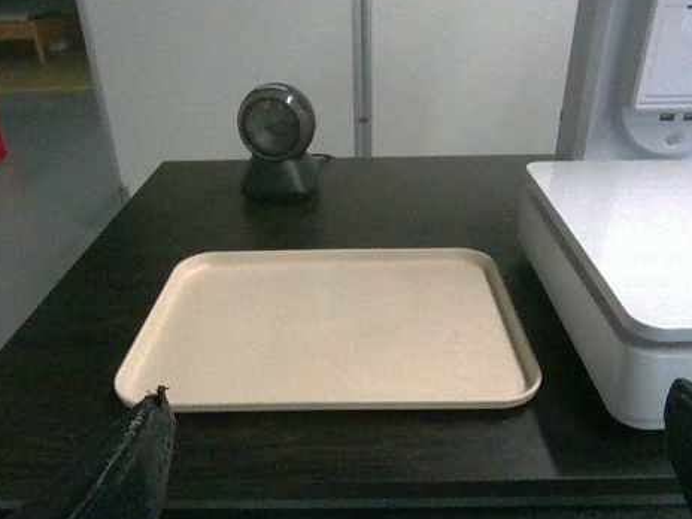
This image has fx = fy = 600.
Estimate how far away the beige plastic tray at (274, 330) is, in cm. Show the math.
Real span ~ 30.5 cm
Endpoints: (140, 332), (520, 327)
Span in pixels = sqrt((520 - 140)**2 + (332 - 327)**2) = 380 px
Distance from the camera = focal length * real span / span in pixels = 600 * 30.5 / 380 = 48.2 cm
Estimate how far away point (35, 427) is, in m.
0.405
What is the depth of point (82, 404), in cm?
42.3
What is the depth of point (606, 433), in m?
0.388
